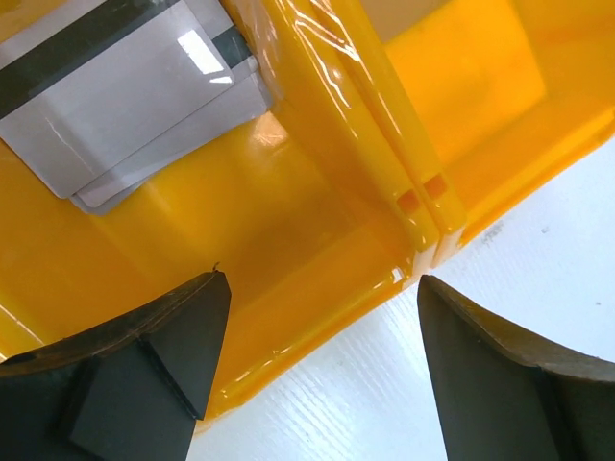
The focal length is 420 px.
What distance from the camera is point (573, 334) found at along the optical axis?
0.262 metres

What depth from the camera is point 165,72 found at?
0.177m

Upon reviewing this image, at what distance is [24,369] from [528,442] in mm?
78

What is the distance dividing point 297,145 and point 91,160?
0.088 meters

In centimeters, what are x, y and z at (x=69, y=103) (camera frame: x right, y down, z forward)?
(-9.6, -5.1, 17.4)

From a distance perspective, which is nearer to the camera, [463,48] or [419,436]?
[463,48]

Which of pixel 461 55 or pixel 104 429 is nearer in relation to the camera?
pixel 104 429

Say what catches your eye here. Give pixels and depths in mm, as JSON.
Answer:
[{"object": "orange tray", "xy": [325, 221], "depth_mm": 208}]

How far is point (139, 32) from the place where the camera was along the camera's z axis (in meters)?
0.171

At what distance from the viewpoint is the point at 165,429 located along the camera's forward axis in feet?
0.326

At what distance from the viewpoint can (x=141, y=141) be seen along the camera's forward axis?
183 millimetres

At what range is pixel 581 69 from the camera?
0.634 feet

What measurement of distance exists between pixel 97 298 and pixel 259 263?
0.247ft

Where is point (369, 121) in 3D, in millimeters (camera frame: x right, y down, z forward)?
(20, -35, 133)

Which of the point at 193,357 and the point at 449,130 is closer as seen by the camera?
the point at 193,357

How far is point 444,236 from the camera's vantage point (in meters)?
0.150

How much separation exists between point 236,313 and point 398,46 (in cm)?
15.0

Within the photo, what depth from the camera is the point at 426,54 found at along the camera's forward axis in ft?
0.644
